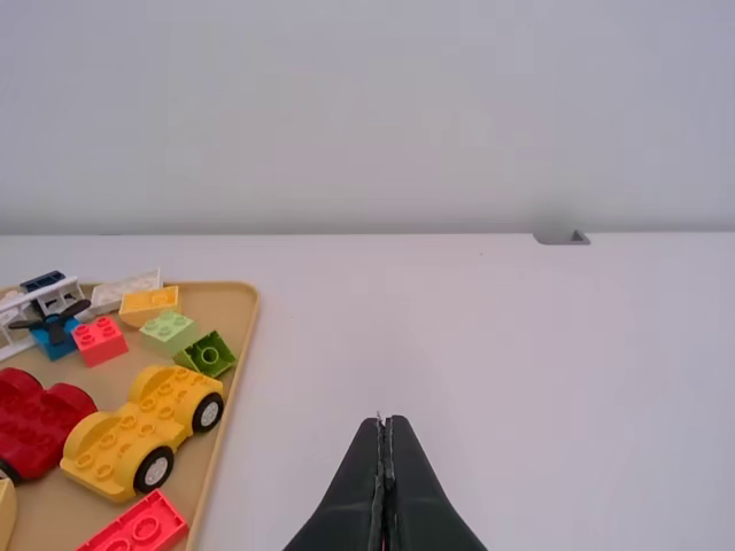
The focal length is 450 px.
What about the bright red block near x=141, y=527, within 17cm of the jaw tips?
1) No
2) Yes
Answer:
1
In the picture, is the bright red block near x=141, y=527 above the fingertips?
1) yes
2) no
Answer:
2
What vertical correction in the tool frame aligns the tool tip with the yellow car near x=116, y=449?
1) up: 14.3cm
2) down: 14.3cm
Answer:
2
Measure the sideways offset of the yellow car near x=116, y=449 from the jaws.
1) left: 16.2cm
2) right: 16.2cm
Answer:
1
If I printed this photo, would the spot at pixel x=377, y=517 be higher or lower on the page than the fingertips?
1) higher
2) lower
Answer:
2
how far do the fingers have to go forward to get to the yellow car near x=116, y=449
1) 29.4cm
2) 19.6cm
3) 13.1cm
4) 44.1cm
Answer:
3
